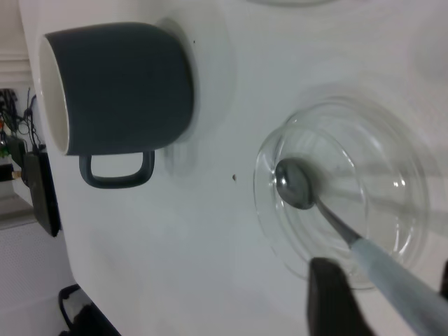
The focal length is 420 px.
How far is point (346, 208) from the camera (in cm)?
20.1
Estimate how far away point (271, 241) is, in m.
0.26
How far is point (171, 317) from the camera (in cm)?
43.1
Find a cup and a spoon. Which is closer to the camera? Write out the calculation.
Cup: pixel (117, 85), depth ≈ 26.7 cm
Spoon: pixel (297, 195), depth ≈ 21.5 cm
Compare the depths: 21.5 < 26.7
Closer to the camera: spoon
